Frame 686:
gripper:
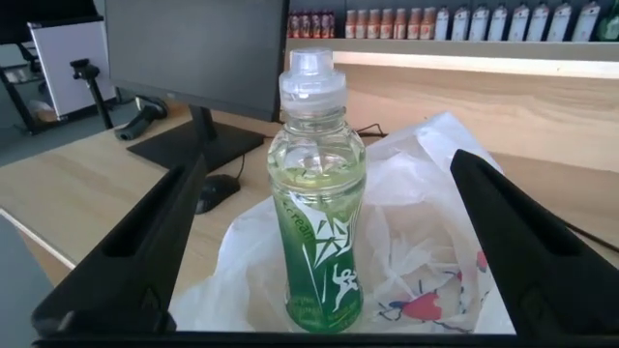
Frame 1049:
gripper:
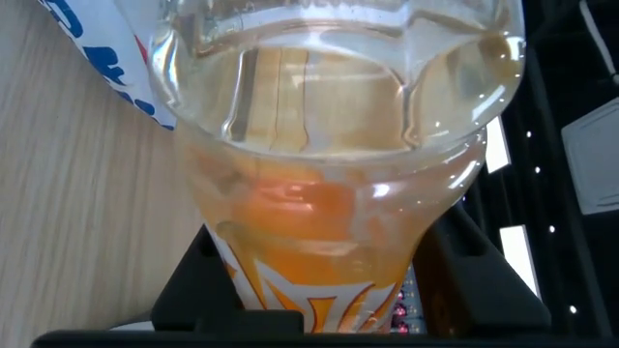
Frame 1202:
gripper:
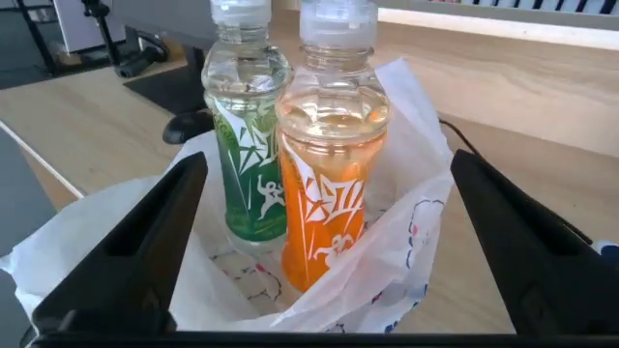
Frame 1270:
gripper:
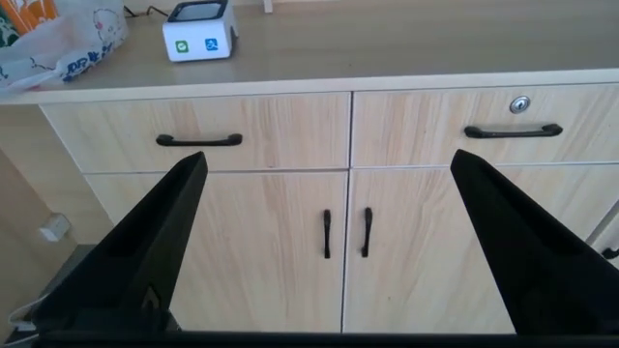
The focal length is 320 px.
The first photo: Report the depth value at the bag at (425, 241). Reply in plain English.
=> The depth is 0.340 metres.
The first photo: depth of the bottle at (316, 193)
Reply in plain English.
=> 0.183 metres from the camera.
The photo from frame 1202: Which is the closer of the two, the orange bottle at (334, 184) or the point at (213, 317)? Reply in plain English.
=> The orange bottle at (334, 184).
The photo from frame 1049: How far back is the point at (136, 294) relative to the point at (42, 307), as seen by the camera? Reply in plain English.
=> Looks like 0.054 metres.
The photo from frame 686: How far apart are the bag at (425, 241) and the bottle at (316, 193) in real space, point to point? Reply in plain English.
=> About 0.205 metres.
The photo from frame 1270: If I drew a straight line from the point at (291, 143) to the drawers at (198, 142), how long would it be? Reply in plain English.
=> The distance is about 0.135 metres.
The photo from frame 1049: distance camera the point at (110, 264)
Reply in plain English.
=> Roughly 0.148 metres.
